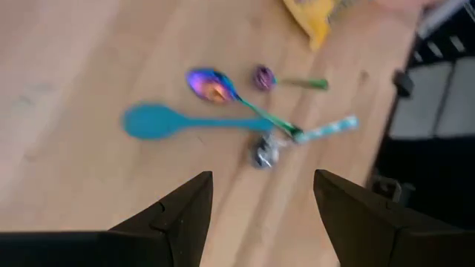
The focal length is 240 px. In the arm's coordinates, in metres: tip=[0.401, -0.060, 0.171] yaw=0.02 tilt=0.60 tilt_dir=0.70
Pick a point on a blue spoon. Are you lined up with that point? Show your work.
Blue spoon: pixel (152, 122)
Where the gripper would land if it went straight down: (174, 156)
Error right in the image ~ -0.024 m
Error up in the image ~ 0.035 m
Image right, in the arm's axes = (cos(yaw), sin(yaw)) = (cos(0.02), sin(0.02)) = (1.000, 0.020)
Image up, in the arm's axes = (-sin(yaw), cos(yaw)) = (-0.020, 1.000)
Move = error right * image right + error up * image up = -0.024 * (1.000, 0.020) + 0.035 * (-0.020, 1.000) = (-0.025, 0.035) m
New position = tip + move = (0.401, -0.060) + (-0.025, 0.035) = (0.376, -0.025) m
Length of the move = sqrt((-0.025)**2 + 0.035**2) = 0.043 m
Lined up (within 0.02 m)? 0.043 >= 0.02, so no
